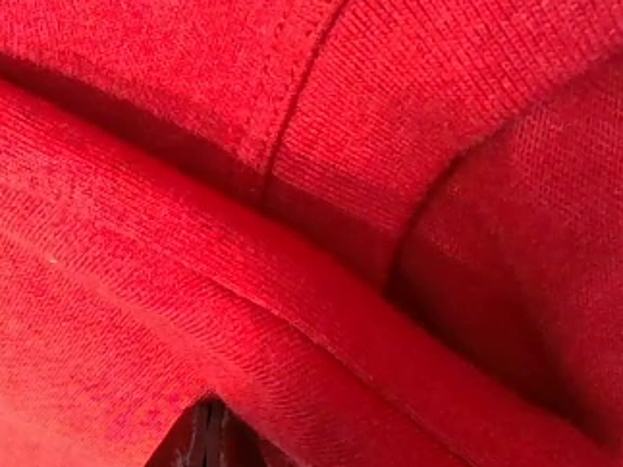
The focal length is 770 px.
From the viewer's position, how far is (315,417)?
0.326ft

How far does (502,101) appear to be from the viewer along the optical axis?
0.081m

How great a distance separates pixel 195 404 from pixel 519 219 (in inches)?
2.79

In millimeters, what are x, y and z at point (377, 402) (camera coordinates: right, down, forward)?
(8, 22, 98)

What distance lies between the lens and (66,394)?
0.146m

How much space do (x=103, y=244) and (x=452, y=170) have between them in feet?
0.153

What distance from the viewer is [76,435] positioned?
0.157 metres

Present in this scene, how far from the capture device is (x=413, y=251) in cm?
9.8

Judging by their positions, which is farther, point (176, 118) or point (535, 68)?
point (176, 118)

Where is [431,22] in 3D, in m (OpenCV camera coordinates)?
(0.011, -0.020, 0.078)

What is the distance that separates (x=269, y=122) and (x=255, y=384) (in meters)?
0.034

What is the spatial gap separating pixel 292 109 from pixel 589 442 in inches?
2.29

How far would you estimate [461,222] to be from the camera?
0.094m

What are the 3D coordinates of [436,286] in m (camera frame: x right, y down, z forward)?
(0.016, 0.007, 0.100)

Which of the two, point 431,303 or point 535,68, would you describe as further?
point 431,303

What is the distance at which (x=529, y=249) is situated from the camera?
92 millimetres

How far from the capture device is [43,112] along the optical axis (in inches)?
3.92

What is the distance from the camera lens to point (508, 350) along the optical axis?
10.2 centimetres
